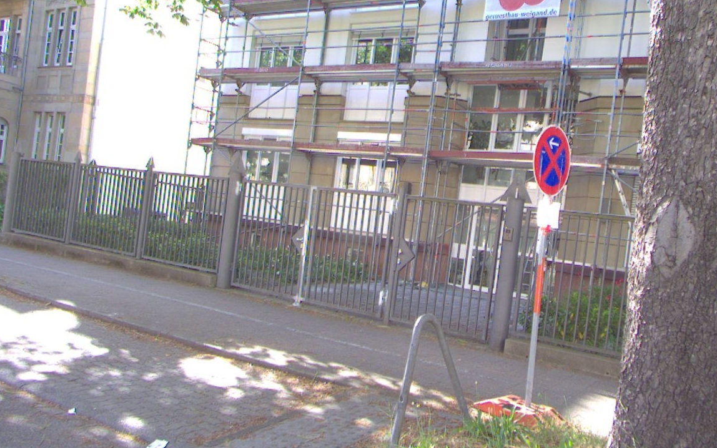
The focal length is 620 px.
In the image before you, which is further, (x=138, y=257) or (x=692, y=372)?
(x=138, y=257)

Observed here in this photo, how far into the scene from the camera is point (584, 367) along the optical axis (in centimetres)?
746

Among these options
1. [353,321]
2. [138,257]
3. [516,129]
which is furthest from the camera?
[516,129]

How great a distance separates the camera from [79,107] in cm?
2514

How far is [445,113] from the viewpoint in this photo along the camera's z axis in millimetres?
15311

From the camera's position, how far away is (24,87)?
27.6m

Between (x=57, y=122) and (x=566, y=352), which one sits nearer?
(x=566, y=352)

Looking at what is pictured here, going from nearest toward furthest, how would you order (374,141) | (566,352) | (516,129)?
(566,352) → (516,129) → (374,141)

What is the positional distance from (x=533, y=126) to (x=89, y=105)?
1744 cm

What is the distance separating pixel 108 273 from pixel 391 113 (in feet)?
23.7

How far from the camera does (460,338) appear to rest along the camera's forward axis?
8.91 metres

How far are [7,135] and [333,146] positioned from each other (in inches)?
699

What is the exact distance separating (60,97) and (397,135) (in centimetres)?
1599

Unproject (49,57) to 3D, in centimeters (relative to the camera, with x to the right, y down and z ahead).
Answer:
(-1227, -639, 2657)

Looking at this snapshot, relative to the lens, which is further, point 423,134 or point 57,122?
point 57,122

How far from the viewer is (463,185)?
15909 millimetres

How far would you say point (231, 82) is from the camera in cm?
1973

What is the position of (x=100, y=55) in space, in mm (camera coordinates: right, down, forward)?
(-9806, -6225, 25250)

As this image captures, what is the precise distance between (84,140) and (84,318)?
18.7 meters

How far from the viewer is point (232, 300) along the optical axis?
1044cm

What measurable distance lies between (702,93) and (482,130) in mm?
13893

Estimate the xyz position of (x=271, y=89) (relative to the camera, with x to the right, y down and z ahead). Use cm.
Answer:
(-260, -397, 1959)

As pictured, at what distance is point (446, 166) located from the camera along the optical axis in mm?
15877
